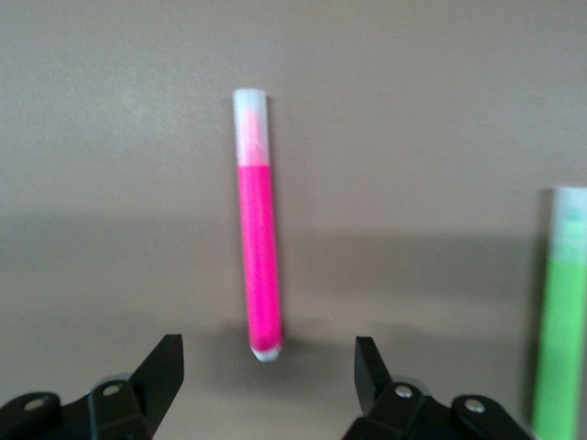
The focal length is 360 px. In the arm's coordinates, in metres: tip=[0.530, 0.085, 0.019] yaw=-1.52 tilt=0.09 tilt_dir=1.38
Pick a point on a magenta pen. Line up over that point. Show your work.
Magenta pen: pixel (256, 229)
Where the gripper would land: (276, 337)
Error right in the image: about -0.009 m
Error up in the image: about 0.055 m
Image right, in the arm's axes = (cos(yaw), sin(yaw)) = (cos(-1.52), sin(-1.52)) = (0.051, -0.999)
Image up, in the arm's axes = (-sin(yaw), cos(yaw)) = (0.999, 0.051)
Move = error right * image right + error up * image up = -0.009 * (0.051, -0.999) + 0.055 * (0.999, 0.051) = (0.054, 0.012) m
Goal = tip + move = (0.530, 0.085) + (0.054, 0.012) = (0.584, 0.097) m
Length of the move = sqrt(0.054^2 + 0.012^2) = 0.055 m
Lined up to begin with (within 0.02 m)? 0.055 >= 0.02, so no
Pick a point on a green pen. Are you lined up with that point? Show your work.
Green pen: pixel (559, 321)
Where the gripper would land: (276, 337)
Error right in the image: about 0.138 m
Error up in the image: about 0.009 m
Image right, in the arm's axes = (cos(yaw), sin(yaw)) = (cos(-1.52), sin(-1.52)) = (0.051, -0.999)
Image up, in the arm's axes = (-sin(yaw), cos(yaw)) = (0.999, 0.051)
Move = error right * image right + error up * image up = 0.138 * (0.051, -0.999) + 0.009 * (0.999, 0.051) = (0.016, -0.137) m
Goal = tip + move = (0.530, 0.085) + (0.016, -0.137) = (0.546, -0.052) m
Length of the move = sqrt(0.016^2 + (-0.137)^2) = 0.138 m
Lined up (within 0.02 m)? 0.138 >= 0.02, so no
